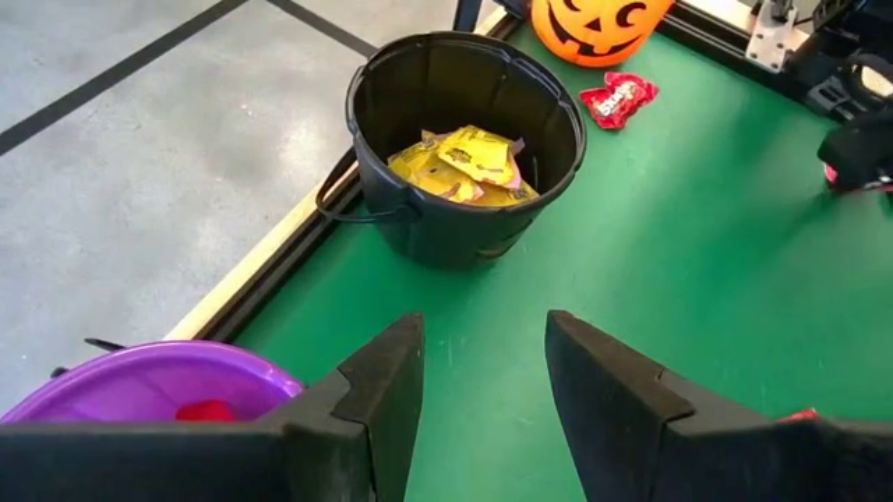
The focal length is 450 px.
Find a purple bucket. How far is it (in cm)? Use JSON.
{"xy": [126, 398], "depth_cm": 23.4}
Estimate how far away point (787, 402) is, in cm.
40.4
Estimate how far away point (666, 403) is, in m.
0.063
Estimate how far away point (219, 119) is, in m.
1.511
